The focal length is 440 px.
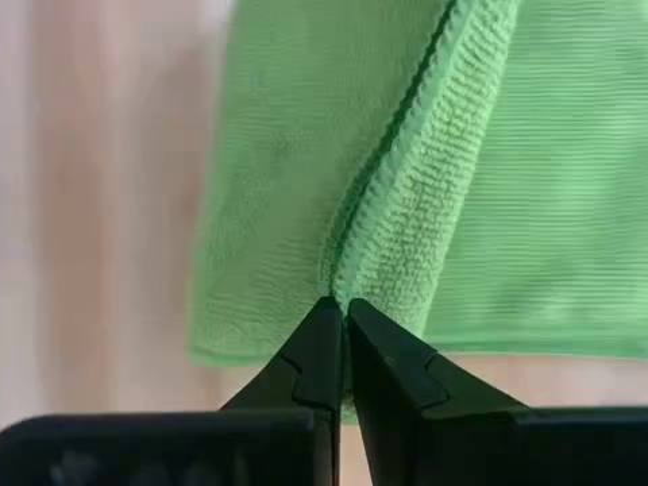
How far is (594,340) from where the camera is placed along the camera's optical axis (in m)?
0.169

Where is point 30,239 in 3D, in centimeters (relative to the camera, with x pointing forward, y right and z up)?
(17.6, -12.1, 0.1)

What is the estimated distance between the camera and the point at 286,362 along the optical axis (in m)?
0.071

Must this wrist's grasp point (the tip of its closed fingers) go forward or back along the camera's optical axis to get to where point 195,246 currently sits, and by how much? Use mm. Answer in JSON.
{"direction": "forward", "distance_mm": 64}

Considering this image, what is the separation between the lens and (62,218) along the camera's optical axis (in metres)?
0.177

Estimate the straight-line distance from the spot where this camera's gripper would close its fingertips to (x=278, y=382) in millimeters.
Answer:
48

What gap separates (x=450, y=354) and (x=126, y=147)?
15.4 centimetres

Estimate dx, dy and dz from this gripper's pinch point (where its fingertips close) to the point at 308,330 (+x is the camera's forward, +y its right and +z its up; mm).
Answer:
(-25, -10, 2)

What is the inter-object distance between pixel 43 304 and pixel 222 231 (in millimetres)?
79

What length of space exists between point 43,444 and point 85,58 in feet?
0.645

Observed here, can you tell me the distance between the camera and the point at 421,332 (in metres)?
0.164

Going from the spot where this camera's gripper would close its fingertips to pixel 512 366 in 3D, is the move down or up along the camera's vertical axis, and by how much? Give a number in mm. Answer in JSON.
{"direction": "down", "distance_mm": 29}

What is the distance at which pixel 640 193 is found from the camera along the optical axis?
0.174m

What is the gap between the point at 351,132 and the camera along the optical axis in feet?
0.550

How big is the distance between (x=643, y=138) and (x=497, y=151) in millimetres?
59

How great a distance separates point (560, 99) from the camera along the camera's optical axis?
0.178 meters

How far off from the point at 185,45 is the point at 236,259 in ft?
0.315

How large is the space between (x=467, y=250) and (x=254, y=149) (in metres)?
0.092

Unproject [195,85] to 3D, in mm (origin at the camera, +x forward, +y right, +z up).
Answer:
(182, -54, 66)

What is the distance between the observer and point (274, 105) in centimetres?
17.4

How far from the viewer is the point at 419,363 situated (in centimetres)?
7.2

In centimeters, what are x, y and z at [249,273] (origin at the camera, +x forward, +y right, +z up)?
(16.4, -2.8, -1.1)
